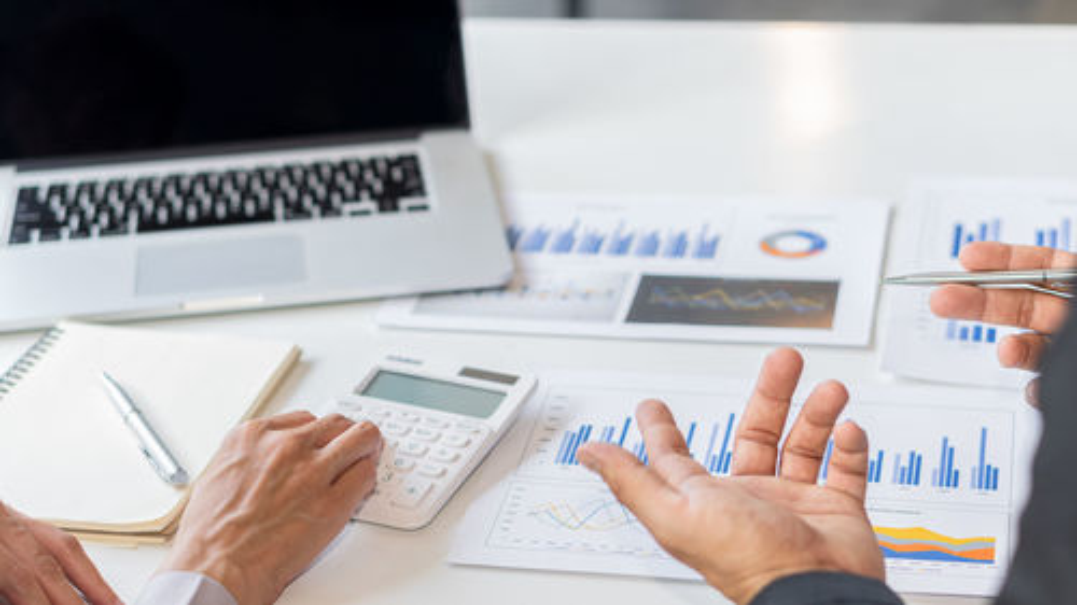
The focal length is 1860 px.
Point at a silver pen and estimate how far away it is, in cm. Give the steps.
Position in the image: (145, 433)
Edge pixels: (102, 373), (182, 485)
Apparent span = √((182 − 102)² + (485 − 373)²) = 138 px
Real span ≈ 7.6 cm
Depth = focal length × real span ÷ apparent span = 1860 × 7.6 ÷ 138 = 102.4 cm
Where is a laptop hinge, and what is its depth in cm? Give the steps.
Position in the image: (220, 147)
Edge pixels: (14, 164), (423, 130)
Apparent span = √((423 − 14)² + (164 − 130)²) = 410 px
Real span ≈ 28.6 cm
Depth = focal length × real span ÷ apparent span = 1860 × 28.6 ÷ 410 = 129.7 cm
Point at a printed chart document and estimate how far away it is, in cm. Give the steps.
Position in the image: (907, 481)
Edge pixels: (477, 476), (1019, 481)
Apparent span = √((1019 − 477)² + (481 − 476)²) = 542 px
Real span ≈ 28.7 cm
Depth = focal length × real span ÷ apparent span = 1860 × 28.7 ÷ 542 = 98.5 cm
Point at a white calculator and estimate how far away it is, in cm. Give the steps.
Position in the image: (429, 431)
Edge pixels: (356, 517), (483, 369)
Apparent span = √((483 − 356)² + (517 − 369)²) = 195 px
Real span ≈ 10.8 cm
Depth = focal length × real span ÷ apparent span = 1860 × 10.8 ÷ 195 = 103.0 cm
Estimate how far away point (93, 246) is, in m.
1.215
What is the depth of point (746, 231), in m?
1.219
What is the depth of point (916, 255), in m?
1.168
